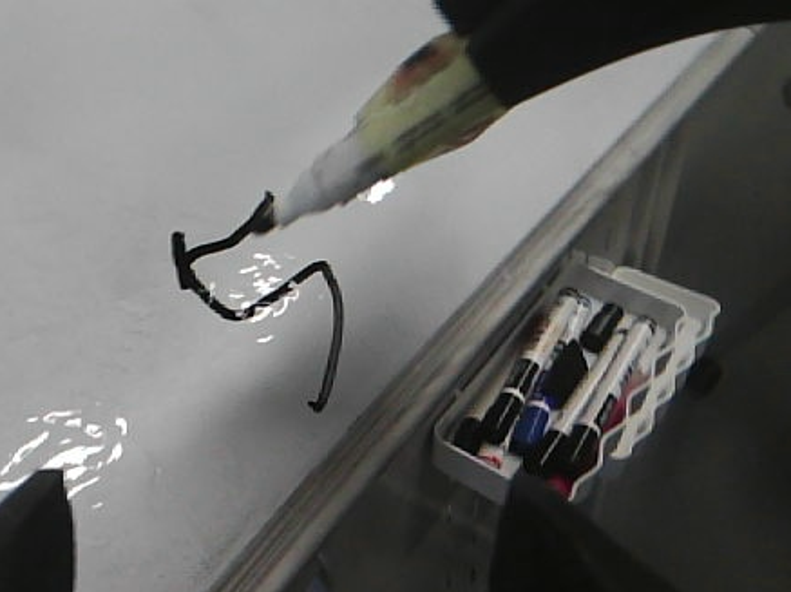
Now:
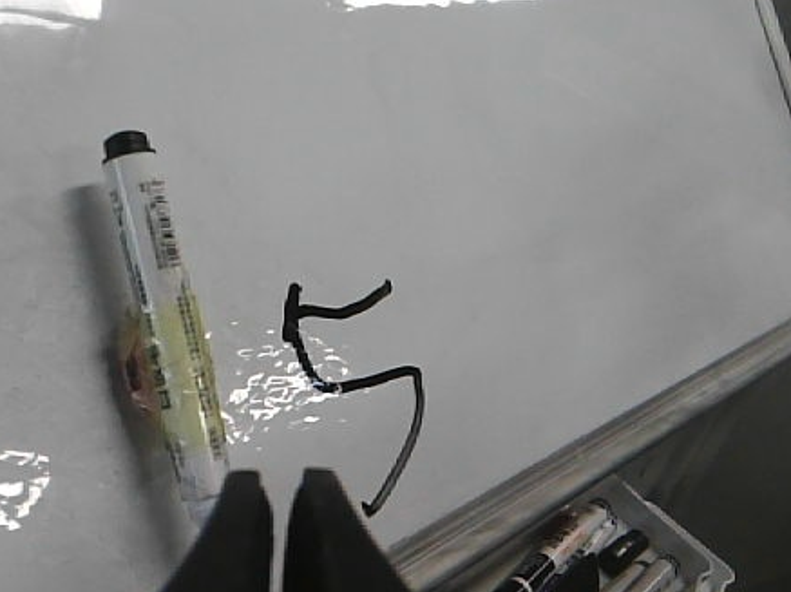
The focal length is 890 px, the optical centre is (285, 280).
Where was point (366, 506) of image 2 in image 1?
[313, 403]
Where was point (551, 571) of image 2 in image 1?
[537, 370]
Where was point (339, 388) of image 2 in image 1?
[252, 311]
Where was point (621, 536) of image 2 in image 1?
[597, 314]
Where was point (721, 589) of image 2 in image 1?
[710, 322]
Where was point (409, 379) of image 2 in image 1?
[319, 274]
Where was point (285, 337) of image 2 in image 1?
[182, 286]
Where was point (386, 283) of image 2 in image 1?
[267, 195]
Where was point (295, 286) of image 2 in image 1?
[177, 235]
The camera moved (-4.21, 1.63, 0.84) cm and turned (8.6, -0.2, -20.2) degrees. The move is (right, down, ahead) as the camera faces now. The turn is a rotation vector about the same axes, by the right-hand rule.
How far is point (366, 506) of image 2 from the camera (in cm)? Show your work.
Match in image 1: (313, 403)
Lens distortion: small
With the camera's turn undone = (313, 403) rotated by (-8.6, 0.2, 20.2) degrees = (247, 543)
Shift in x = 247 - 366 = -119 px
Pixels from centre = 247 - 285 = -38 px
Depth = (focal length × move right - pixels from centre × move ahead) / shift = (890 × (-4.21) - (-38) × 0.84) / (-119) = (-3746.9 - (-31.92)) / (-119) = -3714.98 / (-119) = 31.2 cm
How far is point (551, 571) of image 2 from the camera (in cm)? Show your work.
Match in image 1: (537, 370)
Lens distortion: small
With the camera's turn undone = (537, 370) rotated by (-8.6, 0.2, 20.2) degrees = (477, 592)
Shift in x = 477 - 551 = -74 px
Pixels from centre = 477 - 285 = 192 px
Depth = (focal length × move right - pixels from centre × move ahead) / shift = (890 × (-4.21) - 192 × 0.84) / (-74) = (-3746.9 - 161.28) / (-74) = -3908.18 / (-74) = 52.8 cm
